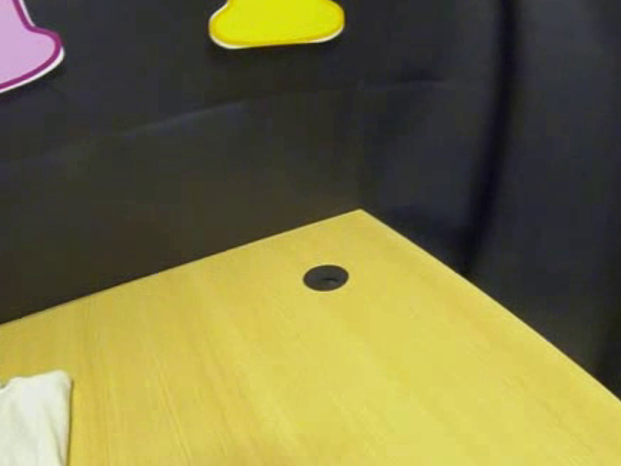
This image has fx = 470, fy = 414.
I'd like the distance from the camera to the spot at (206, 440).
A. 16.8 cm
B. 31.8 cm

B

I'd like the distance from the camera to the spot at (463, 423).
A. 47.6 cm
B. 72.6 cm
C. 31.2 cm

C

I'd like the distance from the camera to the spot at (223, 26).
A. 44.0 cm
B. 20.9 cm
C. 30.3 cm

A

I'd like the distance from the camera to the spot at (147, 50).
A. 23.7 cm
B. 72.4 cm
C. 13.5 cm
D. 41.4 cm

D

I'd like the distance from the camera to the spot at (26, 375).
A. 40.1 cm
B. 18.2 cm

A

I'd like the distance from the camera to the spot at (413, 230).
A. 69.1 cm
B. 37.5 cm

A

